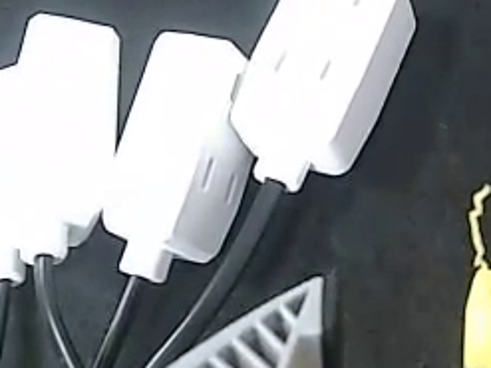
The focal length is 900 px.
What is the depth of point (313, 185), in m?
0.220
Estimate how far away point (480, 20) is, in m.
0.228
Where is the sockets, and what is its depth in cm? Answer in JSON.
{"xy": [169, 154], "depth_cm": 20.4}
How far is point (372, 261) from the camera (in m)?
0.207
